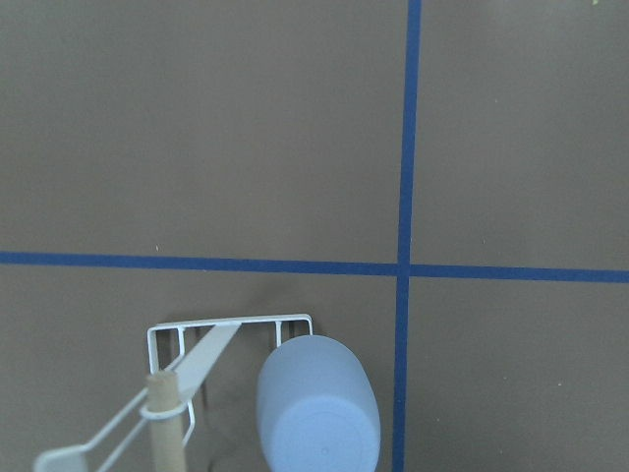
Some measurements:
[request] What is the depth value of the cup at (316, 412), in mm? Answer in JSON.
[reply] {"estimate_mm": 229}
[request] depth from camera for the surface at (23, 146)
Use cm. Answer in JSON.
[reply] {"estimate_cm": 37.3}
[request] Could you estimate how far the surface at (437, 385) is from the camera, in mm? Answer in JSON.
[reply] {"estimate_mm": 373}
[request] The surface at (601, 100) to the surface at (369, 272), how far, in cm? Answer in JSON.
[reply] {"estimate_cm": 22.8}
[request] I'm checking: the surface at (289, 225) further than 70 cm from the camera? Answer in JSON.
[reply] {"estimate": false}
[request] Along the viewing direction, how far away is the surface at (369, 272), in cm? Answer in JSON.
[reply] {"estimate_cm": 37.0}
